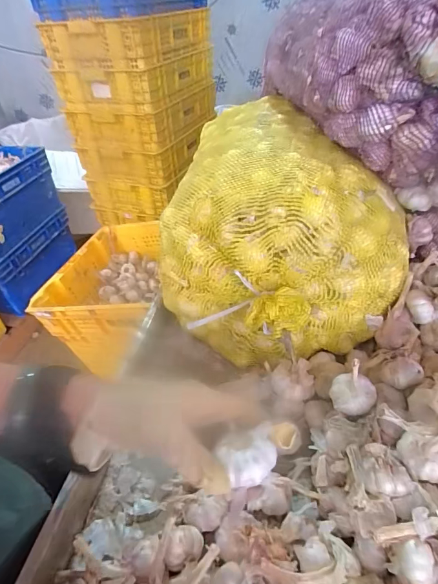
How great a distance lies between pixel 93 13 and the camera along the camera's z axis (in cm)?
126.5

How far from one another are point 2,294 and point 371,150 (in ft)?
5.133

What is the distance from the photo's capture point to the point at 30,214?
1689mm

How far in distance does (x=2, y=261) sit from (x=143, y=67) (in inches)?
38.53

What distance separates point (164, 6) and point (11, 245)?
1.124m

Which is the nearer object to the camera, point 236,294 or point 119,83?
point 236,294

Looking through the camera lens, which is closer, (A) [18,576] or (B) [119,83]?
(A) [18,576]

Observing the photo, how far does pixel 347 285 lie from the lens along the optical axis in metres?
0.434

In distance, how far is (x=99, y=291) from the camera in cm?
106.4

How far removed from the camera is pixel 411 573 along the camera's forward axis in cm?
28.2

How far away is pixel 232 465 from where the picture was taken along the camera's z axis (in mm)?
258

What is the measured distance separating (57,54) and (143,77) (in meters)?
0.384

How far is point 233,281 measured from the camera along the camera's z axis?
46.0 centimetres

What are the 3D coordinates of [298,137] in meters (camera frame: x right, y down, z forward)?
(0.116, -0.225, 0.528)

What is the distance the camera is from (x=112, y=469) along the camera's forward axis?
42.4 cm

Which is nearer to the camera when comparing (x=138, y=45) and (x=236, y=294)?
(x=236, y=294)

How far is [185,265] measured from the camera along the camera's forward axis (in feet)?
1.596

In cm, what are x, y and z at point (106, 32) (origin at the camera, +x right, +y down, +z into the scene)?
(-37.7, -87.3, 122.3)

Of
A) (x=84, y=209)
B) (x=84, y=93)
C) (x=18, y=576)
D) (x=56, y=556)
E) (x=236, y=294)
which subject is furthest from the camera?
(x=84, y=209)

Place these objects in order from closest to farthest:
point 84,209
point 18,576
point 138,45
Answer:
1. point 18,576
2. point 138,45
3. point 84,209

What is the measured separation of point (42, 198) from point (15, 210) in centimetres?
18.5

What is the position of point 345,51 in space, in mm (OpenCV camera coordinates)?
(143, -272, 410)

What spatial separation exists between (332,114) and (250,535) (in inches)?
19.31
